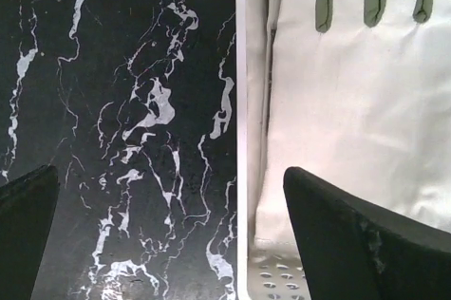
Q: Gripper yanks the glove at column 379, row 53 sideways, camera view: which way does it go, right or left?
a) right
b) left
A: b
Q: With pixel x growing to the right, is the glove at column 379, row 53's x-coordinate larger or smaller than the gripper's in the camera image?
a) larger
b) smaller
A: a
